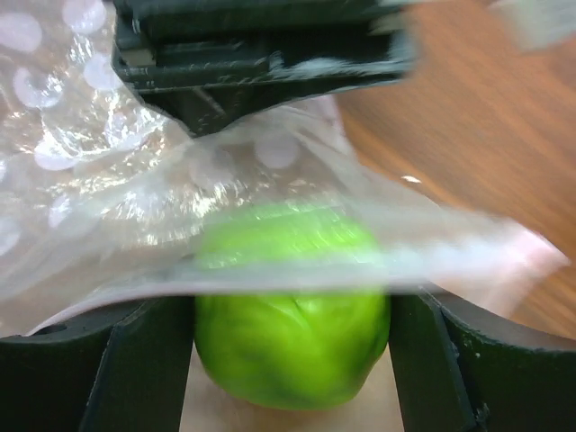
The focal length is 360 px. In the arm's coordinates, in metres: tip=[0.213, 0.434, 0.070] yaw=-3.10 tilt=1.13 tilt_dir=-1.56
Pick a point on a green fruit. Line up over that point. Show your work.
Green fruit: at (288, 351)
Where the gripper would land: (291, 264)
Offset right in the image ≈ -0.003 m
Offset up in the image ≈ -0.032 m
Image right, in the arm's axes = (cos(yaw), sin(yaw)) = (cos(-3.10), sin(-3.10)) = (-0.999, -0.042)
Image up, in the arm's axes = (-sin(yaw), cos(yaw)) = (0.042, -0.999)
Move = offset right × image right + offset up × image up = -0.003 × (-0.999, -0.042) + (-0.032) × (0.042, -0.999) = (0.002, 0.032) m
Goal = tip + move = (0.213, 0.434) + (0.002, 0.032) = (0.215, 0.466) m
Length of the move = √(0.002² + 0.032²) = 0.032 m
Already lined up (within 0.02 m)? 0.032 ≥ 0.02, so no
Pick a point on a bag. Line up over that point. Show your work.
Bag: at (99, 198)
Where the gripper would land: (291, 264)
Offset right in the image ≈ -0.104 m
Offset up in the image ≈ 0.041 m
Image right, in the arm's axes = (cos(yaw), sin(yaw)) = (cos(-3.10), sin(-3.10)) = (-0.999, -0.042)
Image up, in the arm's axes = (-sin(yaw), cos(yaw)) = (0.042, -0.999)
Move = offset right × image right + offset up × image up = -0.104 × (-0.999, -0.042) + 0.041 × (0.042, -0.999) = (0.106, -0.037) m
Goal = tip + move = (0.213, 0.434) + (0.106, -0.037) = (0.319, 0.397) m
Length of the move = √(0.106² + (-0.037)²) = 0.112 m
Already lined up (within 0.02 m)? 0.112 ≥ 0.02, so no
